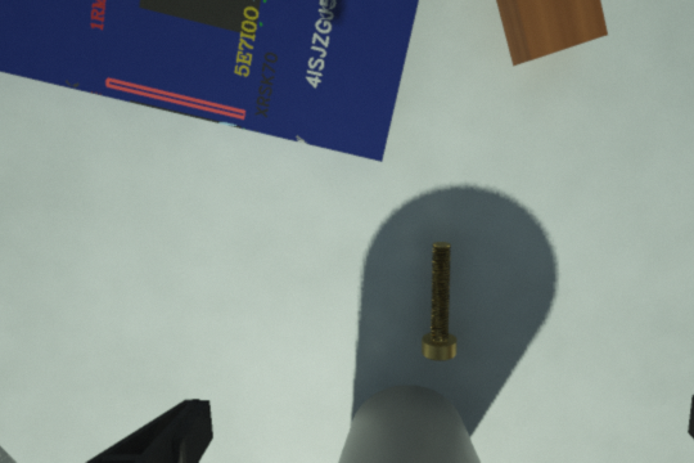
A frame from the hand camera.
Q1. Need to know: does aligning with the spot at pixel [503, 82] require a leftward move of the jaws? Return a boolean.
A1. False

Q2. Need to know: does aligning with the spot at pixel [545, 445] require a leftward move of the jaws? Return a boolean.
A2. False

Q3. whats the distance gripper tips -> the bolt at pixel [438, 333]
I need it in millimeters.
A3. 112mm.

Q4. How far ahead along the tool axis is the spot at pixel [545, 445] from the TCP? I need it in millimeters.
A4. 121mm.

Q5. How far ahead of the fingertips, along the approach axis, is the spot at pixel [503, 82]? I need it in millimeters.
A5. 117mm.

